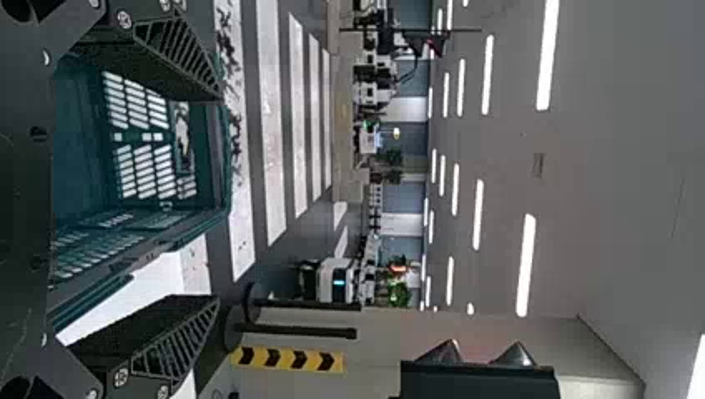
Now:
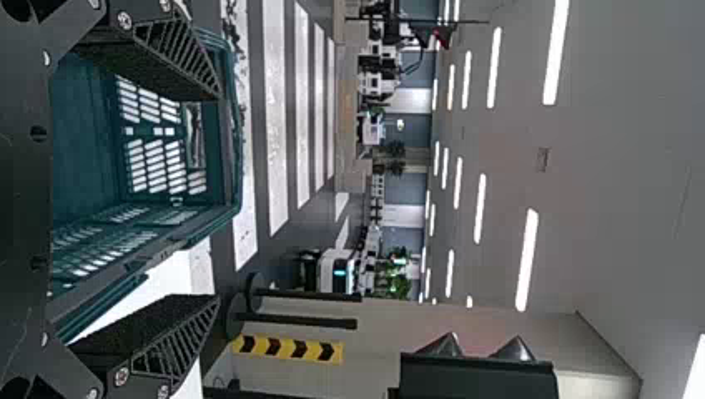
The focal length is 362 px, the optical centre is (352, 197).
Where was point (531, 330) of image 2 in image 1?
[532, 335]
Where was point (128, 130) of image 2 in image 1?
[117, 136]
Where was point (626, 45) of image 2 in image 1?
[615, 50]
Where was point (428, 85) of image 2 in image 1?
[423, 94]
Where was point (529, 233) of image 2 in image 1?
[527, 238]
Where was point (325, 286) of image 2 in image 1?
[324, 296]
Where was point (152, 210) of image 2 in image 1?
[141, 215]
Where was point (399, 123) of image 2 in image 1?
[396, 132]
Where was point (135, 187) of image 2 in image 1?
[124, 192]
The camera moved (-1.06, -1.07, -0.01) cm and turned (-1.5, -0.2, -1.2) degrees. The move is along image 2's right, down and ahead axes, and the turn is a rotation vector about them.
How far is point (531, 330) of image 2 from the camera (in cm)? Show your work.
In image 1: (532, 335)
Lens distortion: small
With the camera's turn undone = (532, 335) rotated by (1.5, 0.2, 1.2) degrees = (529, 328)
Parallax in x = 529 - 531 = -2 px, too small to triangulate
Estimated depth ≈ 275.2 cm
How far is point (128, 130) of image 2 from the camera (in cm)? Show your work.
In image 1: (117, 136)
Lens distortion: small
With the camera's turn undone = (117, 136) rotated by (1.5, 0.2, 1.2) degrees = (119, 121)
Parallax in x = 119 - 128 = -9 px, too small to triangulate
Estimated depth ≈ 43.6 cm
